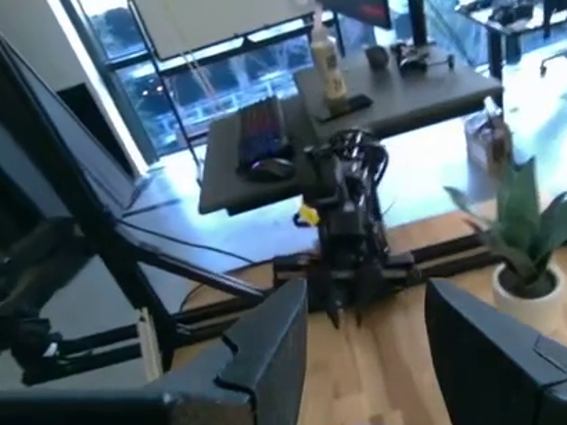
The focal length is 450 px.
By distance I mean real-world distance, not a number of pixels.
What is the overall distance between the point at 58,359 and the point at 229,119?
94.9 cm

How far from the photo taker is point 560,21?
1962 millimetres

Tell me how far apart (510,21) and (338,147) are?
1.81m

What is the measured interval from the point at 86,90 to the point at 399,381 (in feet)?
10.99

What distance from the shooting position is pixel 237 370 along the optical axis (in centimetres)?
6.3

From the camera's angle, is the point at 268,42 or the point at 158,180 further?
the point at 158,180

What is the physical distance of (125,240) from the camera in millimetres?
703

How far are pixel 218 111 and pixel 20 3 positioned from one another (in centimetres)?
139.4

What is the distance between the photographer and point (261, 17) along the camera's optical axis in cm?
303.1

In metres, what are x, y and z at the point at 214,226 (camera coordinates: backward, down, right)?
(-2.830, 0.086, -0.416)

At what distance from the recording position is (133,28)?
3347 millimetres

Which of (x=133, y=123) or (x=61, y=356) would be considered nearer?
(x=61, y=356)

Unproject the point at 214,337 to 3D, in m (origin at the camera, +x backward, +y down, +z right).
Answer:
(-0.819, 0.223, -0.122)

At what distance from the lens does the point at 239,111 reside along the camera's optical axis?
1.57 m

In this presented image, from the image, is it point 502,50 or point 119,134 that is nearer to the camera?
point 502,50

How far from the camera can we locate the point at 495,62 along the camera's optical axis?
2.37 metres

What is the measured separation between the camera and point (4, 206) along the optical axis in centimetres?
273.9
